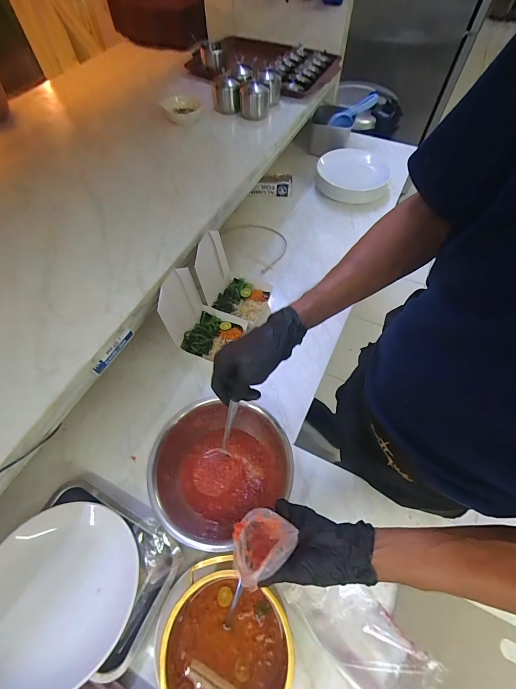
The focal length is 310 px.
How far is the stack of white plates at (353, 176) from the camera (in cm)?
104.4
